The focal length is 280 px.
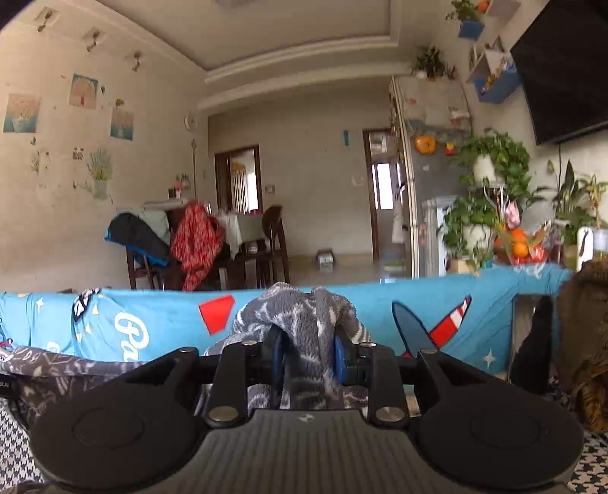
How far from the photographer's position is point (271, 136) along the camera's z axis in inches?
165.63

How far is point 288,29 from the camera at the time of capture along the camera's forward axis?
2.117m

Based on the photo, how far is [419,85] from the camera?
1795 mm

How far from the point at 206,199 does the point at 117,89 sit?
2.027 metres

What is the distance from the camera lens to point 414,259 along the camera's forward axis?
2.090 metres

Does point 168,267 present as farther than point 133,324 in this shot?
Yes

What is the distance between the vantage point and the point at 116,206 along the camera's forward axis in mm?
2012

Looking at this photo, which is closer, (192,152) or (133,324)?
(133,324)

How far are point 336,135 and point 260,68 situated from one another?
1.701 m

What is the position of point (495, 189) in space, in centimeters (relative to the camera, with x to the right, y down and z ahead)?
(91.8, -36.0, 111.5)

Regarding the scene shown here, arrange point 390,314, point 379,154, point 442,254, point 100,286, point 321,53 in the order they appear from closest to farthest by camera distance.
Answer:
point 390,314, point 442,254, point 100,286, point 321,53, point 379,154

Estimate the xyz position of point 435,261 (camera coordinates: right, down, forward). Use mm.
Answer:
(793, -15, 1611)

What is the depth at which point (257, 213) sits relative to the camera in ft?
8.922

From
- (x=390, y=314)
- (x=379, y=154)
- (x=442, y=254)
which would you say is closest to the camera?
(x=390, y=314)

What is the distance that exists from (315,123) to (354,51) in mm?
1757

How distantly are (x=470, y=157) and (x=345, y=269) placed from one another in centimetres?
304.3

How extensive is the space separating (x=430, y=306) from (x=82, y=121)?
2595 mm

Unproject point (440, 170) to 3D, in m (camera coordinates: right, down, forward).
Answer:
(1.014, -0.704, 1.885)

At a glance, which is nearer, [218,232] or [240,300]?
[240,300]

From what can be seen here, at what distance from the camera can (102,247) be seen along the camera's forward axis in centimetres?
184.5

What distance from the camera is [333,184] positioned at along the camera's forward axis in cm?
413.6

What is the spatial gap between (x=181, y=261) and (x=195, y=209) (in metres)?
0.381

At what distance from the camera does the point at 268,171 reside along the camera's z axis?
14.287 feet
